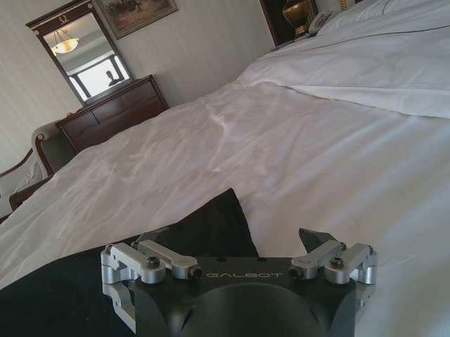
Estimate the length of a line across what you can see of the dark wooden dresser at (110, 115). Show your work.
True span: about 113.6 cm
Edge pixels: (66, 137), (160, 91)
Apparent span = sqrt((160 - 66)^2 + (137 - 91)^2) = 105 px
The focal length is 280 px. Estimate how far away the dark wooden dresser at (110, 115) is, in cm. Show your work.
Depth = focal length * true span / apparent span = 280 * 113.6 / 105 = 302.9 cm
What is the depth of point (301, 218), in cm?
32.6
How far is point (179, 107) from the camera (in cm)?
156.2
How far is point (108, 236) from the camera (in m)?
0.47
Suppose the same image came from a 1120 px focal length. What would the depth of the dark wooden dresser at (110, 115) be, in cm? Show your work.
Depth = focal length * true span / apparent span = 1120 * 113.6 / 105 = 1211.7 cm
